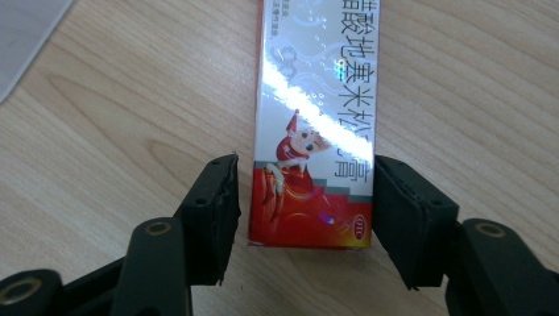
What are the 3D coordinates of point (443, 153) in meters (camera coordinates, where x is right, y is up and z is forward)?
(0.069, 0.002, 0.119)

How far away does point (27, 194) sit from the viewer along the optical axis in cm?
11.6

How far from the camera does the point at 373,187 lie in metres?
0.090

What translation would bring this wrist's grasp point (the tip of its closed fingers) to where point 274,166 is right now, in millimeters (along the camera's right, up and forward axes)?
(-10, 4, -25)

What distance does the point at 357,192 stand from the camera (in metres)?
0.087

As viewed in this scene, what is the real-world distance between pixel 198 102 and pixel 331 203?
0.227 ft

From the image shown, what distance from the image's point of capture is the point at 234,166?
0.089 meters

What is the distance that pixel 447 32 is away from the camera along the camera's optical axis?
12.1 cm

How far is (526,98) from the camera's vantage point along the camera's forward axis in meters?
0.120

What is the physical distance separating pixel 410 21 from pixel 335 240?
9.7 cm

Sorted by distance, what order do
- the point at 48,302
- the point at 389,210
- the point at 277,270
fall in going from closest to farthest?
1. the point at 48,302
2. the point at 389,210
3. the point at 277,270

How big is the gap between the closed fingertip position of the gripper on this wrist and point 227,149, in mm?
32

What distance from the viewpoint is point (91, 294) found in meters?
0.061

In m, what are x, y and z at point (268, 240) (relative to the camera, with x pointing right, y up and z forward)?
(-0.003, -0.025, 0.086)

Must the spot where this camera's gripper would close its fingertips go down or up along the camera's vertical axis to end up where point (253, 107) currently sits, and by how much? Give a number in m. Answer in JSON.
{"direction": "up", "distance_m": 0.027}

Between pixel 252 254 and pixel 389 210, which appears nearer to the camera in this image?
pixel 389 210

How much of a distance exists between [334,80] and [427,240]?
5.1 cm

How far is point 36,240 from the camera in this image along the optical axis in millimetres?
115

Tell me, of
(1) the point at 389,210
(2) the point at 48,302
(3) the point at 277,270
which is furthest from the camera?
(3) the point at 277,270

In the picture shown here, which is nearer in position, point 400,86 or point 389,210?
point 389,210

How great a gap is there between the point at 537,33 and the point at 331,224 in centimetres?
12.4

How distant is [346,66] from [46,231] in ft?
0.432

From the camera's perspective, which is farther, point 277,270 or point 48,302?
point 277,270

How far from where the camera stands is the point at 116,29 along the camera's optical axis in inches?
4.69

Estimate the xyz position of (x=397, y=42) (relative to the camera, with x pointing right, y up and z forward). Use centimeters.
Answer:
(5.0, 4.9, 12.0)

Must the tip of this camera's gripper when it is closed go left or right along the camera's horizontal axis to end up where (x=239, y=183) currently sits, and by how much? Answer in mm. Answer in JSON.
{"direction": "left", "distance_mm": 25}
